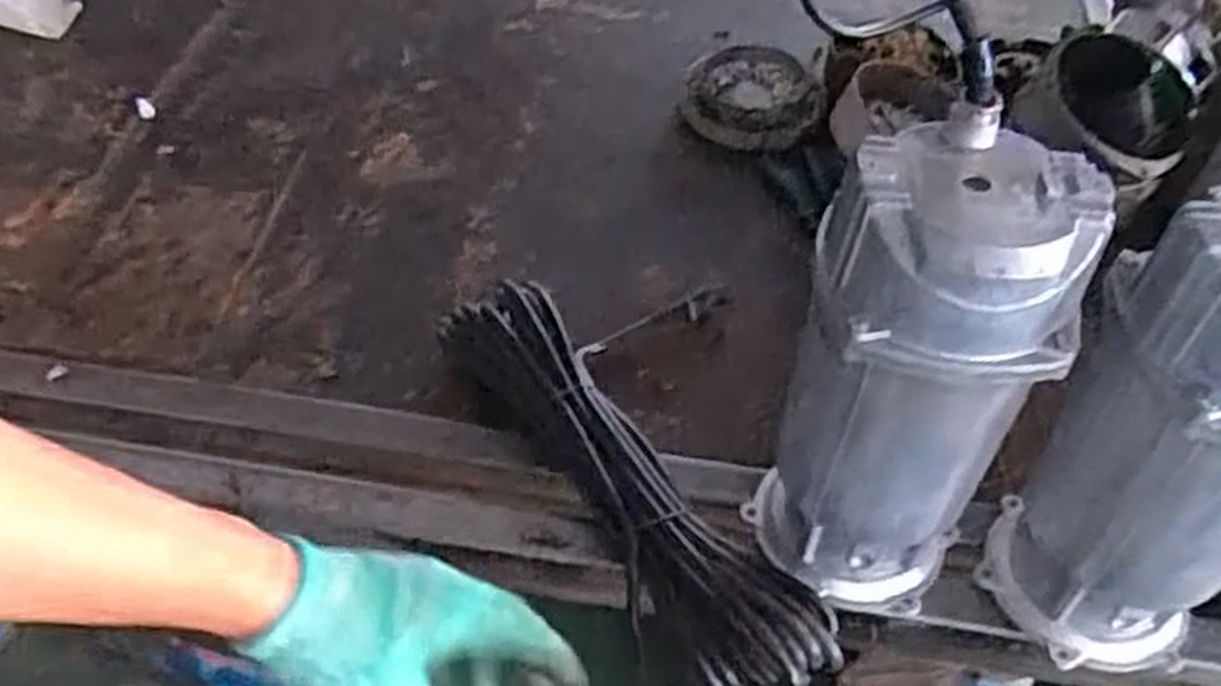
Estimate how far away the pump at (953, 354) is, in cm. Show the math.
Opposite edges: (997, 111), (856, 609)
Actual span ≈ 30.0 cm
Span in the image = √((997 − 856)² + (609 − 111)²) = 518 px
Focal length ≈ 1060 px
Distance = focal length × actual span / span in the image = 1060 × 30.0 / 518 = 61.4 cm
